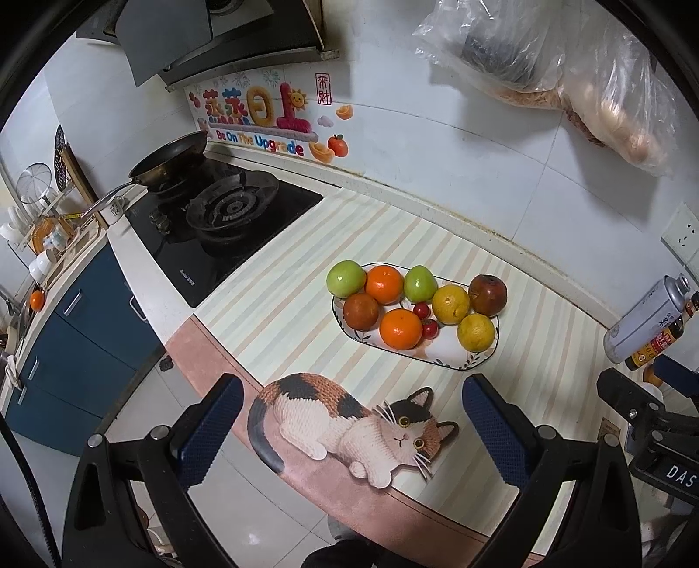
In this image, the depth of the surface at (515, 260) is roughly 488 mm.
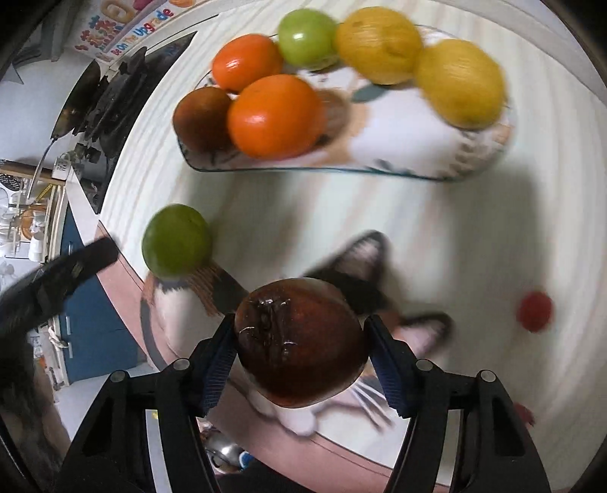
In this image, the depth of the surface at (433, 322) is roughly 125 mm.
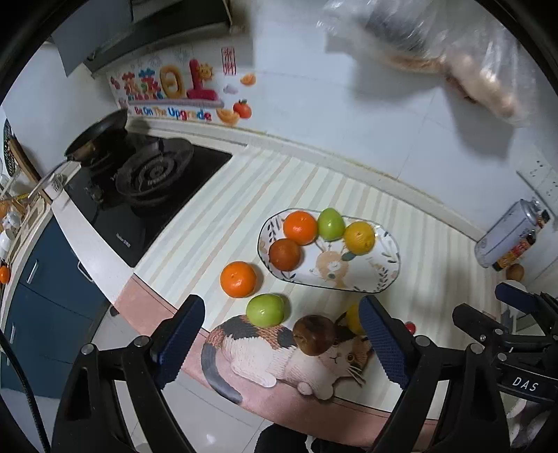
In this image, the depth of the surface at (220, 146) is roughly 601 mm.
